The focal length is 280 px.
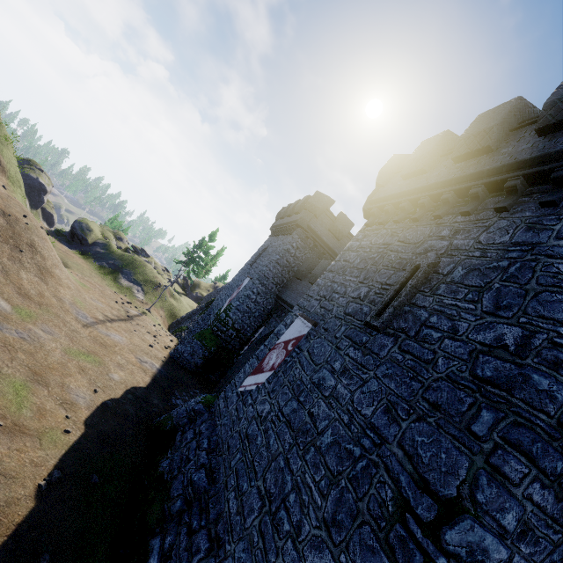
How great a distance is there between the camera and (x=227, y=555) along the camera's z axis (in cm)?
625

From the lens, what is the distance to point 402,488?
4.54m

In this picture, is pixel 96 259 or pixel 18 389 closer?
pixel 18 389

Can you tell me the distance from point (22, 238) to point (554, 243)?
74.6 ft

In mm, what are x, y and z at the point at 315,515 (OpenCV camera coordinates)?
(642, 4441, 5332)

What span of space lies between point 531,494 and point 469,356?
6.65 feet

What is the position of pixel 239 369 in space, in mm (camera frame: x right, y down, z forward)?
(-3080, 6452, 20750)

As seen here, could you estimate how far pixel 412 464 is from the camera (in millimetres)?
4676

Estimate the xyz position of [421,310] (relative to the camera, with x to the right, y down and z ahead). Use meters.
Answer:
(3.41, 0.70, 6.85)

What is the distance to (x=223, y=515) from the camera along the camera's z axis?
284 inches

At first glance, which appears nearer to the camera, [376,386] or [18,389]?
[376,386]

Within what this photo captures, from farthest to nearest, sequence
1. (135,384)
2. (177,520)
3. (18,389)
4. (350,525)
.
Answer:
(135,384)
(18,389)
(177,520)
(350,525)

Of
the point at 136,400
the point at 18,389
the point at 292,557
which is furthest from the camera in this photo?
the point at 136,400

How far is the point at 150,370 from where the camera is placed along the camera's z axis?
655 inches

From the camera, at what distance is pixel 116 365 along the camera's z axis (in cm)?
1469

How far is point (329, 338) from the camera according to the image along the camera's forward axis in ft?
29.6

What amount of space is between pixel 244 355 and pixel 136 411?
8732 mm

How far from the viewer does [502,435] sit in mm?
4055

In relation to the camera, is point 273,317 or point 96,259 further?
point 96,259

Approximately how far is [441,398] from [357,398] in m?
1.92

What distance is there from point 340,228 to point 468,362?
1893 cm

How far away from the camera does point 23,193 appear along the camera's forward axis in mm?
23312

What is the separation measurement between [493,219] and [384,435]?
5.88 m
